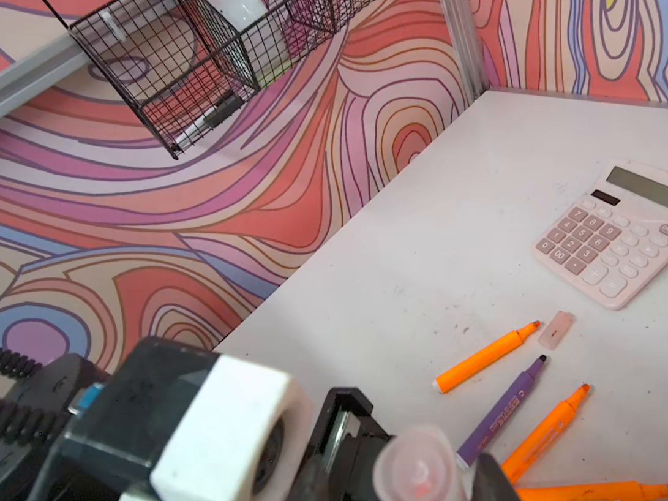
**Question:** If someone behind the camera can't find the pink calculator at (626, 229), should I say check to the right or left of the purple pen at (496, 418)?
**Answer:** right

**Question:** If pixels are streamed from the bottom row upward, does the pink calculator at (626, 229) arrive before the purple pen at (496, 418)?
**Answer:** no

